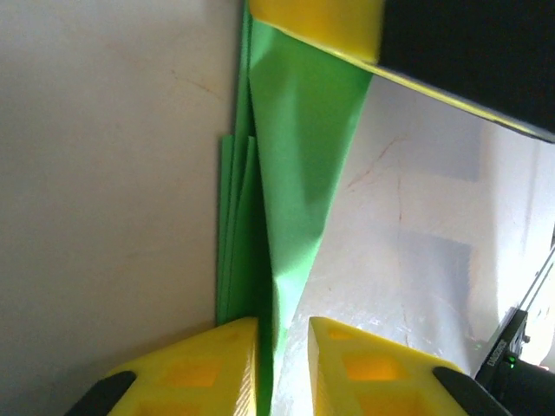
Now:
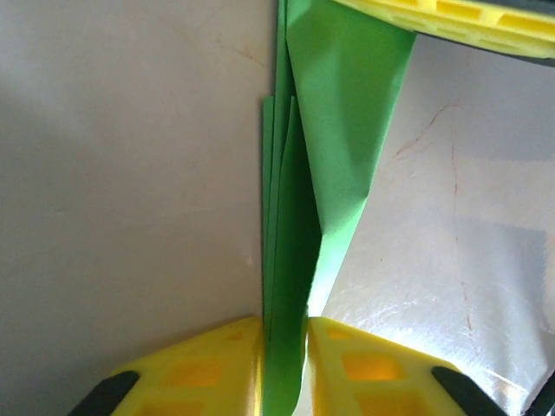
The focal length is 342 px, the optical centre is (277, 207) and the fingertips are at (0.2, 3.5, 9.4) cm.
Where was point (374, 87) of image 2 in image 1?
[333, 125]
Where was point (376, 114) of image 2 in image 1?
[333, 154]
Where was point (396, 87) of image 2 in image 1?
[352, 126]
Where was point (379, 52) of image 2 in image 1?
[337, 92]
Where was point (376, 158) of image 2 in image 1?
[331, 196]
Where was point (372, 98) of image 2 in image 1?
[329, 138]
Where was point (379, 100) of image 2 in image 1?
[335, 139]
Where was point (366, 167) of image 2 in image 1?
[321, 204]
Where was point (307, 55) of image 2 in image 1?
[268, 97]
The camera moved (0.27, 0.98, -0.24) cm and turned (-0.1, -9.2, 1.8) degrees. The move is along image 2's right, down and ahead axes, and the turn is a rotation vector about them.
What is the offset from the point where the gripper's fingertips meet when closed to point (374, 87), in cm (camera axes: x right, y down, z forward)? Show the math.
Match in image 1: (333, 125)
Lens distortion: small
With the camera's turn undone = (333, 125) rotated by (0.1, 9.2, -1.8) degrees = (389, 118)
Parallax in y = 118 − 87 = 31 px
Pixels from centre = 118 − 207 = -89 px
Depth = (focal length × move down − pixels from centre × move ahead) ÷ parallax = (342 × 0.98 − (-89) × (-0.24)) ÷ 31 = (335.16 − 21.36) ÷ 31 = 313.8 ÷ 31 = 10.1 cm
Right of the camera = (x − centre x) × depth ÷ focal length = (374 − 277) × 10.1 ÷ 342 = 2.9 cm
Down from the camera = (y − centre y) × depth ÷ focal length = (87 − 207) × 10.1 ÷ 342 = -3.5 cm
Offset = (right, down, depth) − fingertips = (2.9, -3.5, 10.1) − (0.2, 3.5, 9.4) = (2.7, -7.0, 0.7) cm
Would the fingertips close on that exact spot? no
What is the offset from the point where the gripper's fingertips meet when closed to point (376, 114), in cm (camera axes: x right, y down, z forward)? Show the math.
Match in image 1: (333, 154)
Lens distortion: small
With the camera's turn undone = (333, 154) rotated by (0.1, 9.2, -1.8) degrees = (390, 149)
Parallax in y = 149 − 114 = 35 px
Pixels from centre = 149 − 207 = -58 px
Depth = (focal length × move down − pixels from centre × move ahead) ÷ parallax = (342 × 0.98 − (-58) × (-0.24)) ÷ 35 = (335.16 − 13.92) ÷ 35 = 321.24 ÷ 35 = 9.2 cm
Right of the camera = (x − centre x) × depth ÷ focal length = (376 − 277) × 9.2 ÷ 342 = 2.7 cm
Down from the camera = (y − centre y) × depth ÷ focal length = (114 − 207) × 9.2 ÷ 342 = -2.5 cm
Offset = (right, down, depth) − fingertips = (2.7, -2.5, 9.2) − (0.2, 3.5, 9.4) = (2.5, -6.0, -0.2) cm
Would the fingertips close on that exact spot? no
